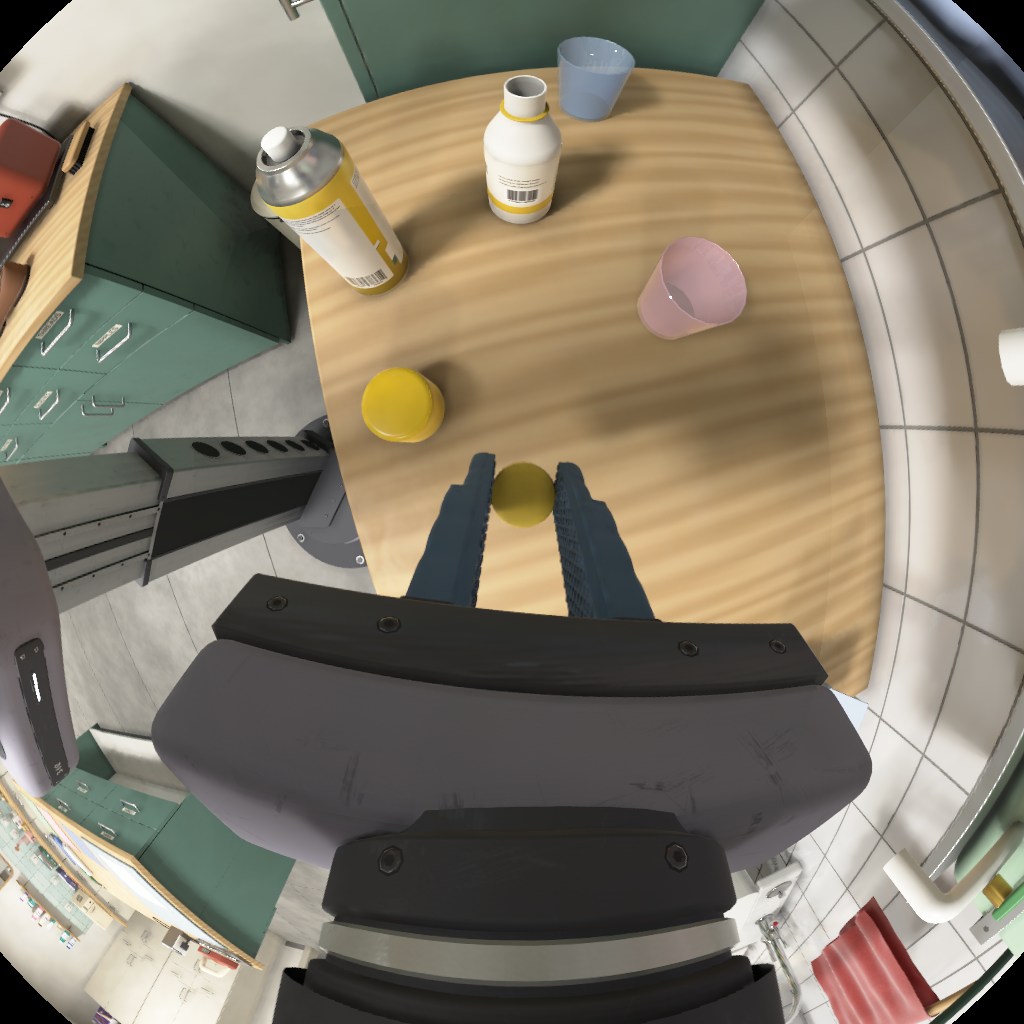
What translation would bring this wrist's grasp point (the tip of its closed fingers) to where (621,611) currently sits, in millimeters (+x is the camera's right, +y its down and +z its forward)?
(21, 42, -109)

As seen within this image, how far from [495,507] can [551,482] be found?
30 mm

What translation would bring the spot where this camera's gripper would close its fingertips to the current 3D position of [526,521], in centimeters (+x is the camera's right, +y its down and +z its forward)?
(0.1, 2.1, -1.0)

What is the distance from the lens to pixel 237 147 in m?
0.607

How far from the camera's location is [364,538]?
1.131 feet

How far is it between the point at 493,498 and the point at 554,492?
0.030 m

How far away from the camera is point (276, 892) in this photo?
1.083 m

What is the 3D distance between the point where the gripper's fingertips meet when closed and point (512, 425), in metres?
0.134

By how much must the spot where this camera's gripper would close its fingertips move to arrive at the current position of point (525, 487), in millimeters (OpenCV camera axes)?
(0, 5, -13)

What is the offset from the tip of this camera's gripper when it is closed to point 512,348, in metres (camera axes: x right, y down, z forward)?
(-0.006, -0.119, 0.112)

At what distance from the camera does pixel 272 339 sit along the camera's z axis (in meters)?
0.997

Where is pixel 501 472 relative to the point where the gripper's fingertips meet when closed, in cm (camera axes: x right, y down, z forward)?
(-1.1, -0.2, -1.3)

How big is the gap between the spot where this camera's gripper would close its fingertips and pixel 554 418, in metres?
0.139

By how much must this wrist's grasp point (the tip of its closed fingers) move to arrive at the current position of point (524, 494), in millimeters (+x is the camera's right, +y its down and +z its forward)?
(0, 8, -12)

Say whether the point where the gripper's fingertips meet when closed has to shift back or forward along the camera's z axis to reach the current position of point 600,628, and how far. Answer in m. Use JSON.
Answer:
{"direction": "back", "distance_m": 0.130}

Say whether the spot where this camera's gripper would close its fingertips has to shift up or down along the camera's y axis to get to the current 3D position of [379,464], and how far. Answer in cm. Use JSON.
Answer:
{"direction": "up", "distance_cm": 2.4}

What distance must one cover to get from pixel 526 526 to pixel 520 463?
0.031m

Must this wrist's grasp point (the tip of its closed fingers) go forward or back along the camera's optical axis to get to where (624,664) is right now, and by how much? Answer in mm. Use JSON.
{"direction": "back", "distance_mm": 139}

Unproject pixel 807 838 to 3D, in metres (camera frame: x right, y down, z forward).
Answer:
(0.619, 0.684, 0.490)

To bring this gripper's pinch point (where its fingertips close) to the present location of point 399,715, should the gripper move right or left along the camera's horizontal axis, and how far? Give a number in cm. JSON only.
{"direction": "left", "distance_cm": 2.3}
